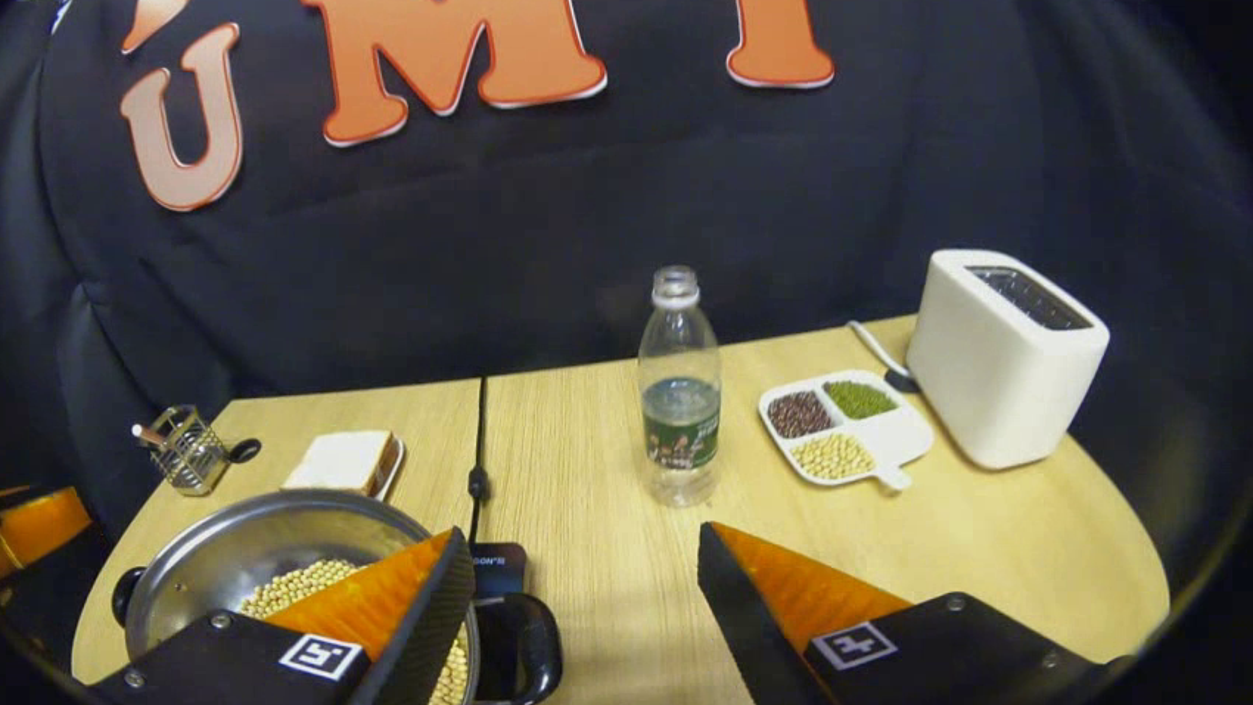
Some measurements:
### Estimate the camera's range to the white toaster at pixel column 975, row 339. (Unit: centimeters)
That's 30.8 centimeters.

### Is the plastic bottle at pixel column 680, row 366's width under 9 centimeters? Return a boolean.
True

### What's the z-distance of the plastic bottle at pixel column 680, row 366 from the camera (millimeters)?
Approximately 299 millimeters.

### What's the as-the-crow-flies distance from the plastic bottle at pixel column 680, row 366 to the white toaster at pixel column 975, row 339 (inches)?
That's roughly 11.4 inches.

